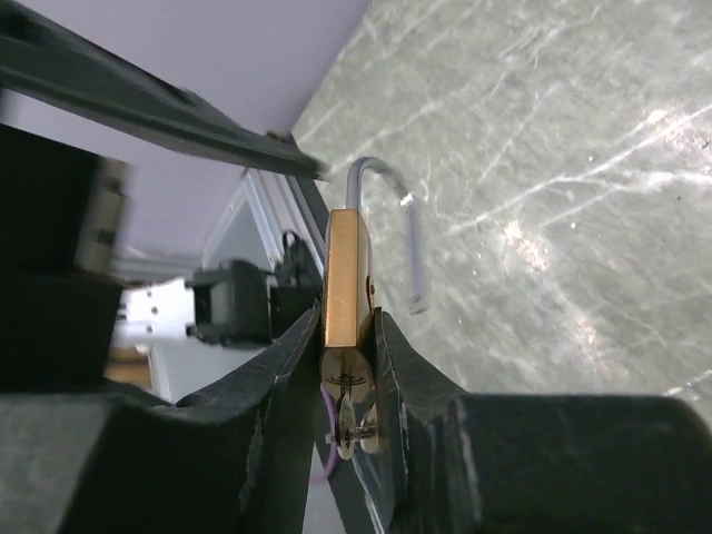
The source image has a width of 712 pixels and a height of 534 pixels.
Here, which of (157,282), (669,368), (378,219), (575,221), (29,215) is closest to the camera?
(29,215)

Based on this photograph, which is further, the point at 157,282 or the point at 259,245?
the point at 157,282

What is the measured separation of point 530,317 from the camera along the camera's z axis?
33.9cm

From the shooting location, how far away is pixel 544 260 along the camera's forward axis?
33.6cm

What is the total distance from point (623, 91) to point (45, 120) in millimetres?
593

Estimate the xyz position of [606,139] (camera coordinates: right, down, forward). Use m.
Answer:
(0.174, -0.090, 0.311)

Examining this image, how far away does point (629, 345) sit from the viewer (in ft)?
0.94

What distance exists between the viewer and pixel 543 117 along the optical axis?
348mm

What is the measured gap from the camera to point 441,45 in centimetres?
43.5

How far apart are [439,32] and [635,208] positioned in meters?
0.27

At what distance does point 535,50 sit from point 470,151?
9.6cm

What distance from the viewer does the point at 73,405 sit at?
0.110 ft

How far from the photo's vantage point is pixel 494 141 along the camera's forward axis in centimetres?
37.9

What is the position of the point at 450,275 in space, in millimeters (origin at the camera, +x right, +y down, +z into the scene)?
(78, 10, 399)

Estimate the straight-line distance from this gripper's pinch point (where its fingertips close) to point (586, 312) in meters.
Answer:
0.23

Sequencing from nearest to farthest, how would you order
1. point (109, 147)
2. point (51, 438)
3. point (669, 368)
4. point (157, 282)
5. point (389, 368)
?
point (51, 438)
point (389, 368)
point (669, 368)
point (109, 147)
point (157, 282)

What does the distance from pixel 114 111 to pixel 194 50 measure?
1.586ft

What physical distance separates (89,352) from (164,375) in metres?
0.79

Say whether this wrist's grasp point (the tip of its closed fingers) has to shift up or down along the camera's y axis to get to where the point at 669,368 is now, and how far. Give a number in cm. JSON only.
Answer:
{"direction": "down", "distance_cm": 4.7}

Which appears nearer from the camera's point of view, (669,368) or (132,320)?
(669,368)

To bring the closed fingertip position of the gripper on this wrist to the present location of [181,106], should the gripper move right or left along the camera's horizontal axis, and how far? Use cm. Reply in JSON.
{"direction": "left", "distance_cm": 4.5}

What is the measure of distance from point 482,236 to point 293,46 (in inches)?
14.57

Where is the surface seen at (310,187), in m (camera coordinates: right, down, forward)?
(-0.069, -0.101, 0.576)

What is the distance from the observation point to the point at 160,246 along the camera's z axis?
0.75 m

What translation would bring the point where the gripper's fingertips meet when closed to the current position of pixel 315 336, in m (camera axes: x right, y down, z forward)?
(-0.008, 0.001, -0.032)

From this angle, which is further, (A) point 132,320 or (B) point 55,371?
(A) point 132,320

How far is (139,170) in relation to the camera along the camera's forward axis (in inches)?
24.64
